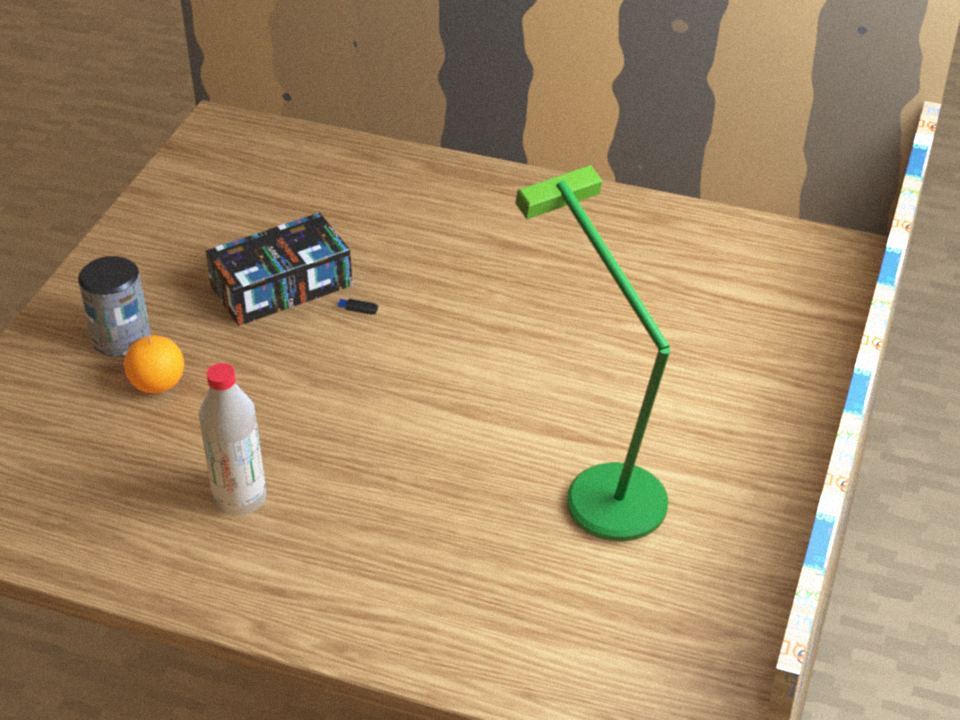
The can at (113,304) lies at roughly 1.97 m from the camera.
The USB stick at (358,306) lies at roughly 2.09 m from the camera.
The box at (279,268) lies at roughly 2.06 m from the camera.
The bottle at (231,444) lies at roughly 1.76 m from the camera.
Point (226,407) lies at roughly 1.73 m from the camera.
Point (572,100) lies at roughly 2.23 m from the camera.
